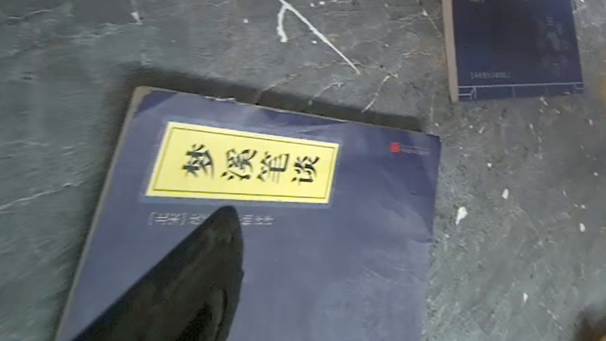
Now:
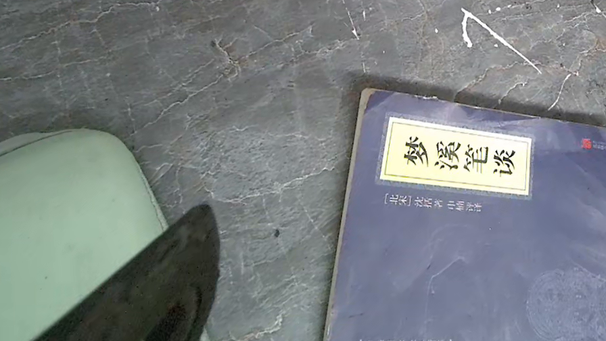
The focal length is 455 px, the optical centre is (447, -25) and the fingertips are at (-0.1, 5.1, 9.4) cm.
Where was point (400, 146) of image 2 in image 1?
[178, 155]
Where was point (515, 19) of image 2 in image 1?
[338, 16]
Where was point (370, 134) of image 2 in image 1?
[138, 143]
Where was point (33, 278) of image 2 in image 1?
out of view
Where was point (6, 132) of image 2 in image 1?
out of view
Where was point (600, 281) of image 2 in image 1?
[390, 285]
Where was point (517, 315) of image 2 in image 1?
[298, 332]
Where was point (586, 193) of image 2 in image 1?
[387, 198]
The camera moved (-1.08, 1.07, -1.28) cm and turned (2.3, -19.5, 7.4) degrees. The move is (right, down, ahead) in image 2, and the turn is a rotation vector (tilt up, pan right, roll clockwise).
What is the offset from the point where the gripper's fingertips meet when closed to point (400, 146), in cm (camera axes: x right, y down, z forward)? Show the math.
Match in image 1: (178, 155)
Lens distortion: small
Corrected for the turn = (178, 155) rotated by (-2.3, 19.5, -7.4) degrees = (378, 175)
Shift in y = 175 - 146 = 29 px
Pixels from centre = 175 - (-25) = 200 px
Depth = (focal length × move down - pixels from centre × move ahead) / shift = (455 × 1.07 - 200 × (-1.28)) / 29 = (486.85 - (-256)) / 29 = 742.85 / 29 = 25.6 cm
Right of the camera ≈ -2.7 cm
Down from the camera ≈ 9.0 cm
From the fingertips = (right, down, depth) - fingertips = (-2.7, 9.0, 25.6) - (-0.1, 5.1, 9.4) = (-2.6, 3.9, 16.2) cm
Between the fingers? no
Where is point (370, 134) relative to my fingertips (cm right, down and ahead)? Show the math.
Match in image 1: (138, 143)
Lens distortion: small
Corrected for the turn = (138, 143) rotated by (-2.3, 19.5, -7.4) degrees = (345, 163)
Shift in y = 163 - 134 = 29 px
Pixels from centre = 163 - (-25) = 188 px
Depth = (focal length × move down - pixels from centre × move ahead) / shift = (455 × 1.07 - 188 × (-1.28)) / 29 = (486.85 - (-240.64)) / 29 = 727.49 / 29 = 25.1 cm
Right of the camera ≈ -4.3 cm
Down from the camera ≈ 8.3 cm
From the fingertips = (right, down, depth) - fingertips = (-4.3, 8.3, 25.1) - (-0.1, 5.1, 9.4) = (-4.2, 3.2, 15.7) cm
Between the fingers? no
